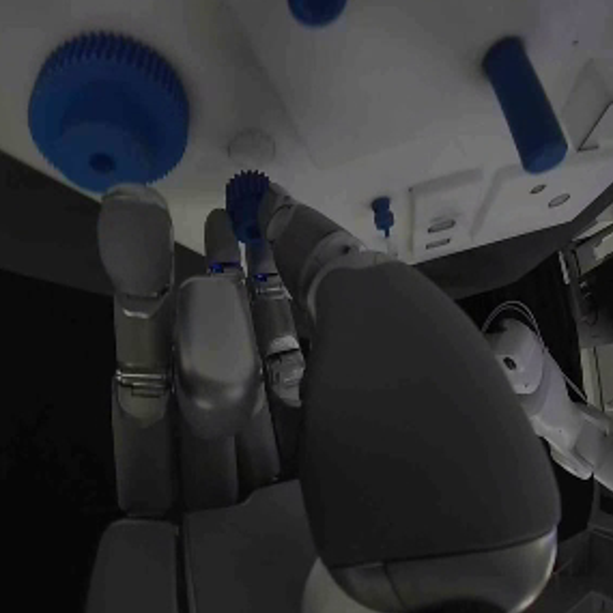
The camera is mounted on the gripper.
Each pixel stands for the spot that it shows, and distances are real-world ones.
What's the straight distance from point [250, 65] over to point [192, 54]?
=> 21 mm
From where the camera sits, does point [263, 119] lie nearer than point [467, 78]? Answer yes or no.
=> No
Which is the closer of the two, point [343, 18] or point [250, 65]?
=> Point [343, 18]
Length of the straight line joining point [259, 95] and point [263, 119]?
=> 12 mm
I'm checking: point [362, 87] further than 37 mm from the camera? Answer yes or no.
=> Yes
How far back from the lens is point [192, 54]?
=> 79 mm
